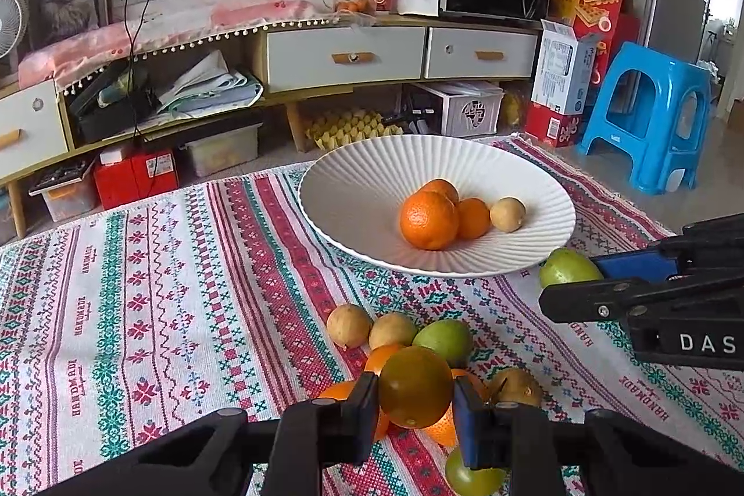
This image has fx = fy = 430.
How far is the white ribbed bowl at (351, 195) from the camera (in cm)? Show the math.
True size: about 20.6 cm
Edges: (300, 187), (574, 224)
Size in pixels = sqrt((574 - 300)^2 + (224 - 187)^2) = 276 px
Depth = focal length * true size / size in pixels = 430 * 20.6 / 276 = 32.1 cm
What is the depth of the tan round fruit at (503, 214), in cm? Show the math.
True size: about 2.7 cm
Edges: (489, 214), (525, 214)
Size in pixels = 525 - 489 = 36 px
Depth = focal length * true size / size in pixels = 430 * 2.7 / 36 = 32.2 cm
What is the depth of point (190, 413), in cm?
20.1
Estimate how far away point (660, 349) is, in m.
0.125
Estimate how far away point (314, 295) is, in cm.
28.3
